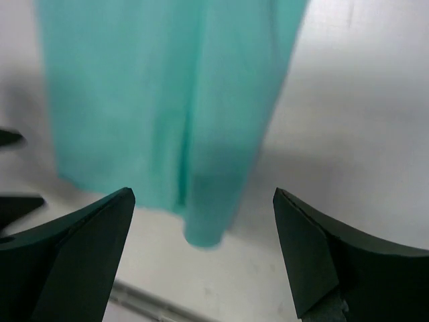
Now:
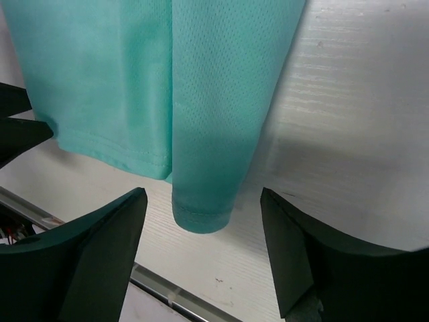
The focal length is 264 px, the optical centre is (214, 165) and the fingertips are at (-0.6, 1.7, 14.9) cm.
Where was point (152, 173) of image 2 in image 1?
[165, 206]
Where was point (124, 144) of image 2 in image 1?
[143, 185]
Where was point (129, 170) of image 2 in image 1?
[146, 204]
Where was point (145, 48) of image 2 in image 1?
[167, 125]
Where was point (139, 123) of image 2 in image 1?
[158, 170]
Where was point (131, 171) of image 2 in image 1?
[147, 205]
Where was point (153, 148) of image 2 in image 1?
[167, 190]
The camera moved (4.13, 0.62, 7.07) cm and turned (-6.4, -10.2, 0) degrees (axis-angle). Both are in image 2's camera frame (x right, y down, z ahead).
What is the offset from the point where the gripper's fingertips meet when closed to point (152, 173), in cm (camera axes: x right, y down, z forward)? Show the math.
Match in image 1: (165, 206)
Lens distortion: small
With the camera's turn undone = (165, 206) rotated by (6.4, 10.2, 0) degrees = (213, 176)
Disparity in x = 213 - 152 = 61 px
Pixels from centre = 213 - 214 = -1 px
Depth = (focal length · move right - pixels from centre · move ahead) / disparity = (264 · 4.13 - (-1) · 7.07) / 61 = (1090.32 - (-7.07)) / 61 = 1097.39 / 61 = 18.0 cm
Right of the camera = (x - centre x) · depth / focal length = (152 - 214) · 18.0 / 264 = -4.2 cm
Down from the camera = (y - centre y) · depth / focal length = (173 - 165) · 18.0 / 264 = 0.5 cm
Offset = (right, down, depth) - fingertips = (-4.2, 0.5, 18.0) - (-0.6, 1.7, 14.9) = (-3.6, -1.2, 3.1) cm
If I closed now, would that point be between the fingertips? no
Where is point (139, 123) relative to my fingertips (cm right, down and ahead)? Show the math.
Match in image 1: (158, 170)
Lens distortion: small
With the camera's turn undone = (158, 170) rotated by (6.4, 10.2, 0) degrees = (206, 141)
Disparity in x = 206 - 139 = 67 px
Pixels from centre = 206 - 214 = -8 px
Depth = (focal length · move right - pixels from centre · move ahead) / disparity = (264 · 4.13 - (-8) · 7.07) / 67 = (1090.32 - (-56.56)) / 67 = 1146.88 / 67 = 17.1 cm
Right of the camera = (x - centre x) · depth / focal length = (139 - 214) · 17.1 / 264 = -4.9 cm
Down from the camera = (y - centre y) · depth / focal length = (123 - 165) · 17.1 / 264 = -2.7 cm
Offset = (right, down, depth) - fingertips = (-4.9, -2.7, 17.1) - (-0.6, 1.7, 14.9) = (-4.3, -4.4, 2.2) cm
If I closed now, would that point be between the fingertips? no
